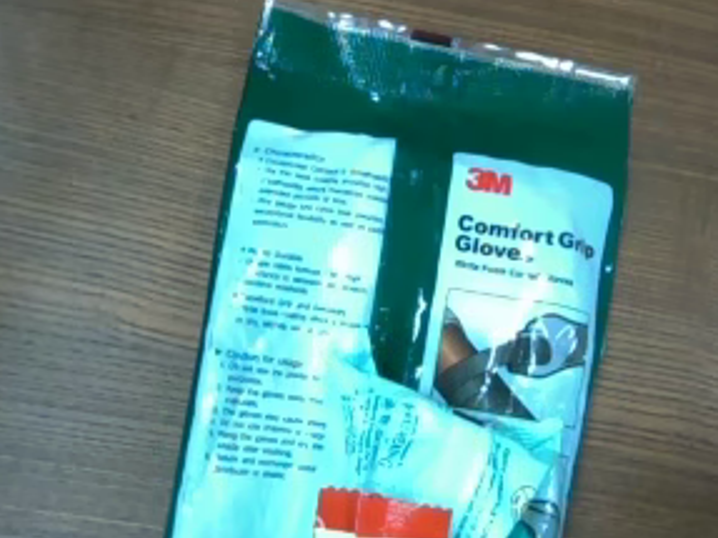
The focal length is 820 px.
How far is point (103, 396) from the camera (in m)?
0.26
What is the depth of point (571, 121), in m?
0.29
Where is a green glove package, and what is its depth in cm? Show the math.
Pixel: (411, 284)
Endpoints: (207, 331), (587, 394)
Size in pixels = √((587 - 207)² + (394 - 331)²) = 385 px
Actual size ≈ 12.5 cm
Depth = focal length · actual size / size in pixels = 820 · 12.5 / 385 = 26.6 cm
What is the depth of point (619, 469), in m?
0.28
